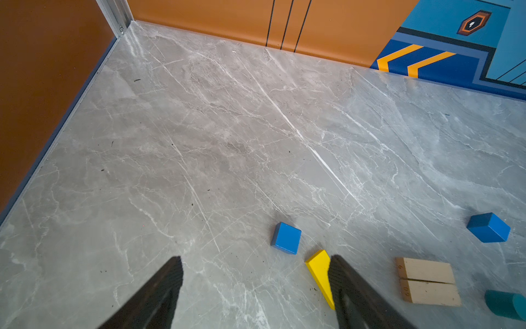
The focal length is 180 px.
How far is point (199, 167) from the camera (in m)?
0.296
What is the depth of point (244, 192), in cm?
28.9
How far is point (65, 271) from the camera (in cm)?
22.3
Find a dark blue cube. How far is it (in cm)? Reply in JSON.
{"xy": [286, 237], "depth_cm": 24.2}
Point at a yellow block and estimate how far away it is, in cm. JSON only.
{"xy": [320, 273], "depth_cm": 24.4}
